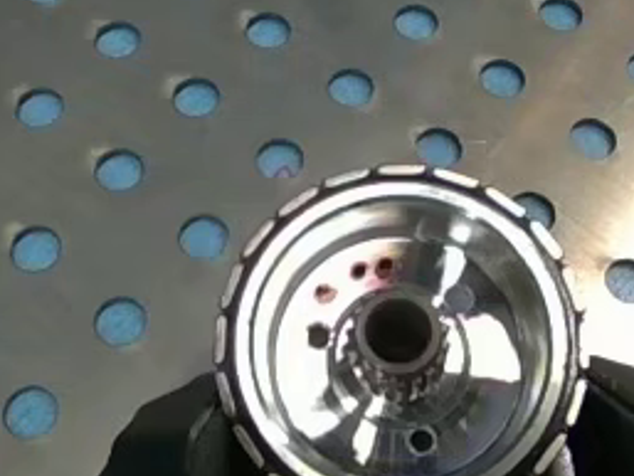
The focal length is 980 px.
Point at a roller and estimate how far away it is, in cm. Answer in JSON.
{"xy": [398, 346], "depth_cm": 10.2}
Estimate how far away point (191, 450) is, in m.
0.092
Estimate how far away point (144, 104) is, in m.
0.135
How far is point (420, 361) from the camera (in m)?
0.099
